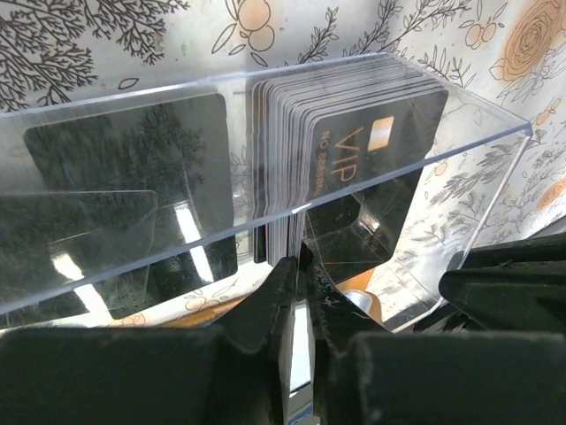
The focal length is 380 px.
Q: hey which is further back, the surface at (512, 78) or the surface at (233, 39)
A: the surface at (512, 78)
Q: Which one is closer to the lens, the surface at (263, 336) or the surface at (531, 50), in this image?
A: the surface at (263, 336)
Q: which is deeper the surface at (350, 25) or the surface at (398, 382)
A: the surface at (350, 25)
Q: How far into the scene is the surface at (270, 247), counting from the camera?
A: approx. 164 mm
